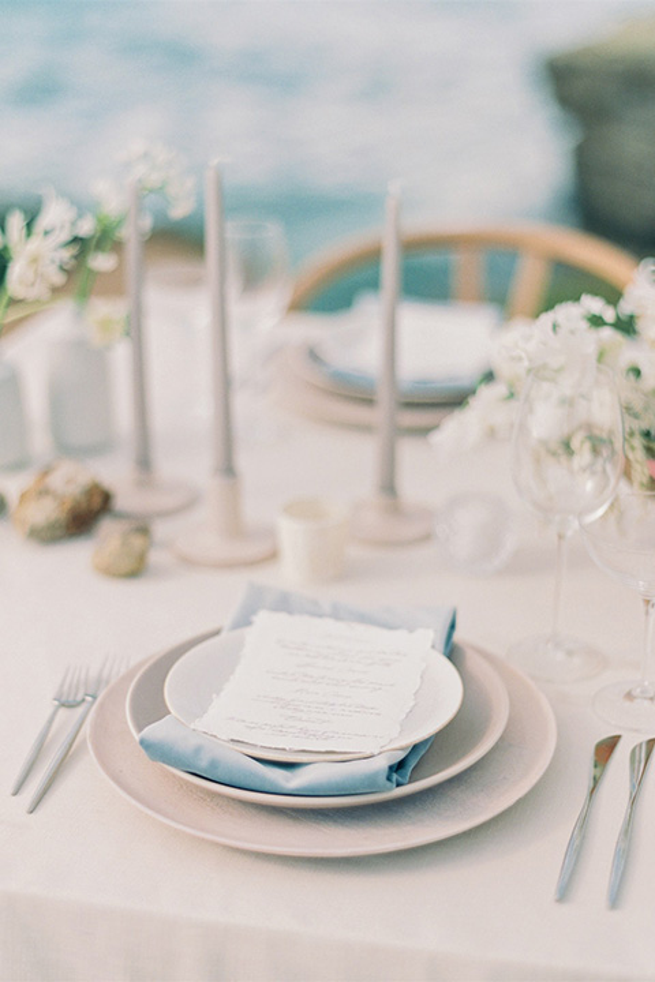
How far are the taper candle at [219, 315] and the wine glass at [566, 487] from each other?
Answer:
0.318 metres
In terms of distance to the camera, which is greater: the taper candle at [219, 315] or the point at [335, 819]?
Answer:
The taper candle at [219, 315]
distance camera the wine glass at [566, 487]
Answer:
1.070 metres
What's the z-distance of the point at [262, 510] from the camera?
Answer:
1.354 metres
Depth reading at the point at [652, 733]?
Answer:
0.980 metres
Report the depth value at the point at [66, 741].
Answer:
0.976 metres
